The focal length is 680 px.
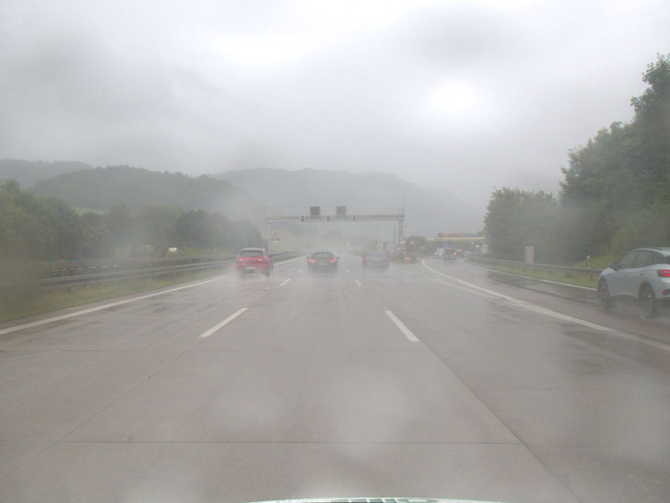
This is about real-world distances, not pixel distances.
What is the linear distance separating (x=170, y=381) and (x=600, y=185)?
44.0 metres

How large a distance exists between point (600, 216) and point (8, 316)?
132ft

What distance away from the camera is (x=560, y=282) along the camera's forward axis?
3340 centimetres

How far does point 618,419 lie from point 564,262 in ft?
167

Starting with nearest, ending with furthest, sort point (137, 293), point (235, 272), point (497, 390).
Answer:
1. point (497, 390)
2. point (137, 293)
3. point (235, 272)

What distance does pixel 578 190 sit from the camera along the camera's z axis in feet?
169

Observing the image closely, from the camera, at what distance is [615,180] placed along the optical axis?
46.2m

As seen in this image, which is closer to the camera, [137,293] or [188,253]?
[137,293]

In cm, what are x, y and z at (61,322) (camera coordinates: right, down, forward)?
(-619, 152, 1546)

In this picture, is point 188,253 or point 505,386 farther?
point 188,253

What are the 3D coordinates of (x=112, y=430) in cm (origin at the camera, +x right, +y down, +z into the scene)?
(-199, 152, 609)

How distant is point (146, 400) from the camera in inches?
288

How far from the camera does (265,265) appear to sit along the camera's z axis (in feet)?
119

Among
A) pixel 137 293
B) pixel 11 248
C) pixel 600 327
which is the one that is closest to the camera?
pixel 600 327

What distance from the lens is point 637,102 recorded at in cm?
4086

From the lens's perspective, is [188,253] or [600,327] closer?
[600,327]

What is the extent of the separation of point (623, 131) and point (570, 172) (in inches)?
188

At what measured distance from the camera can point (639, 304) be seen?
16107 millimetres

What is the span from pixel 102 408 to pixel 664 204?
127ft

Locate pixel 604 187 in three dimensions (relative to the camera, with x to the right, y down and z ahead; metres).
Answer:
(19.96, -4.49, 49.68)

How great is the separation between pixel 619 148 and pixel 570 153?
5837 millimetres

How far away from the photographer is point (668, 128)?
42060mm

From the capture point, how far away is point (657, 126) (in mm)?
42286
